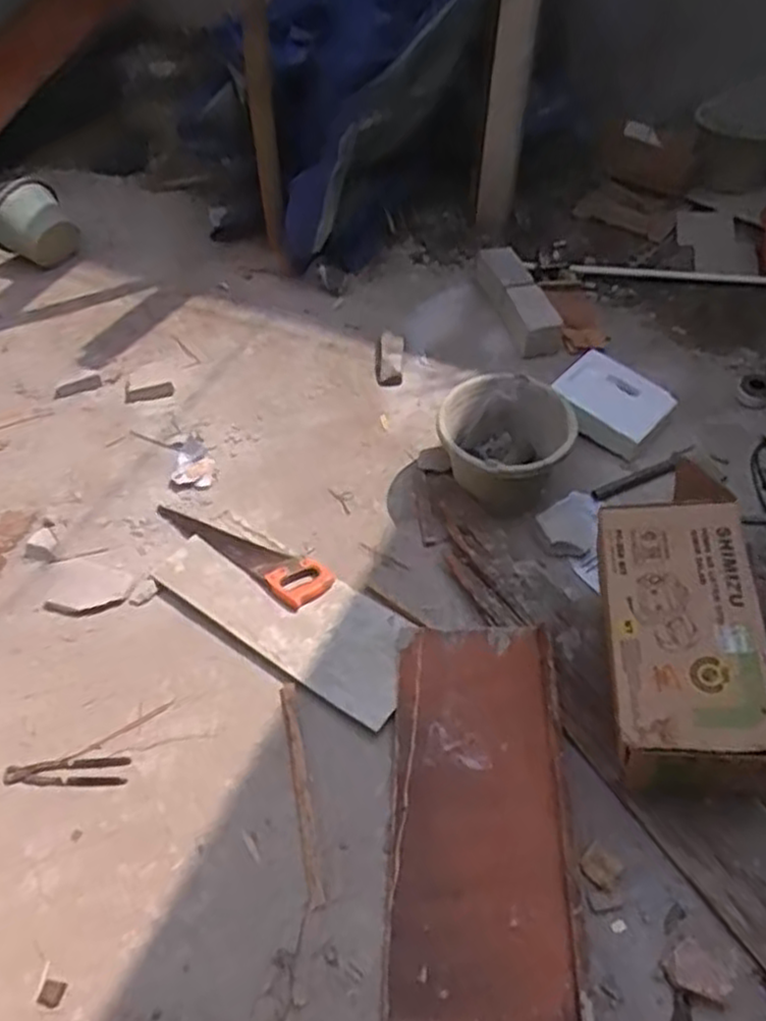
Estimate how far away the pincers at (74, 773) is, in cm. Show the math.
Edges: (4, 773), (127, 766)
Real size ≈ 23.0 cm
Size in pixels = sqrt((127 - 4)^2 + (773 - 766)^2) = 123 px
Focal length ≈ 780 px
Distance from the camera = focal length * real size / size in pixels = 780 * 23.0 / 123 = 145.9 cm
